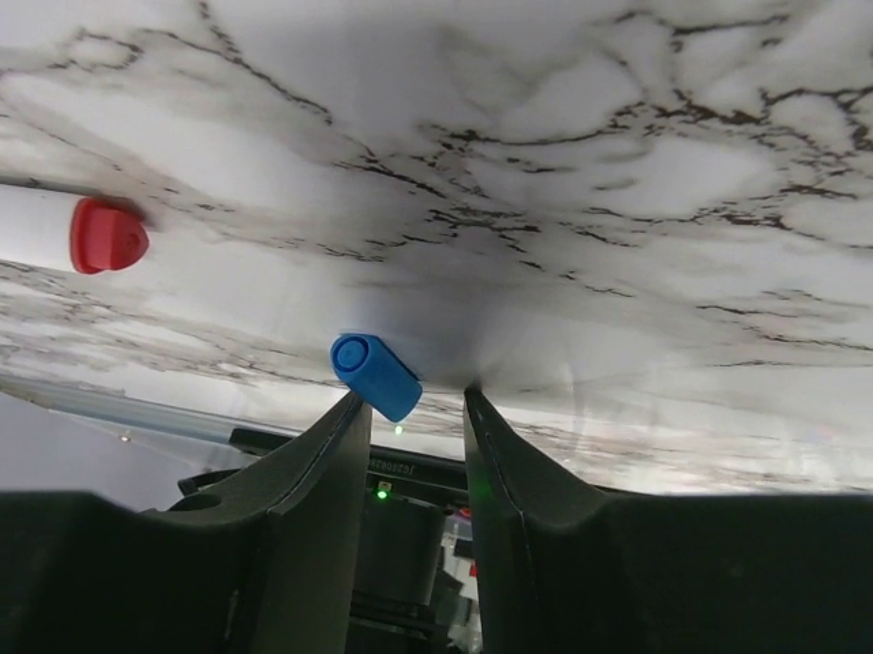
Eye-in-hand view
- Where in the image can you see a blue cap? Answer absent if you can't see it.
= (375,378)
- Point to a red-tipped pen. Answer absent if you can't see it.
= (68,229)
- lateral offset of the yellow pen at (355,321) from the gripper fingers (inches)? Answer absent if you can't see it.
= absent
